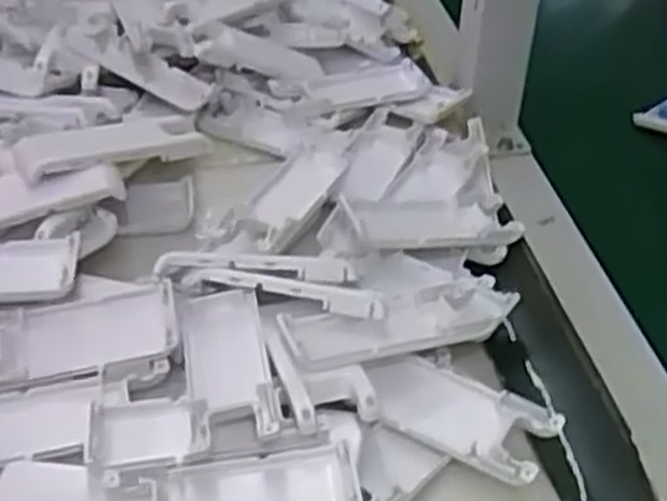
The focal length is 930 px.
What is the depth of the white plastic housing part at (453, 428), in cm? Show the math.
Endpoints: (382, 361), (548, 437)
Actual size ≈ 8.7 cm
Size in pixels = √((548 - 382)² + (437 - 361)²) = 183 px
Depth = focal length · actual size / size in pixels = 930 · 8.7 / 183 = 44.2 cm
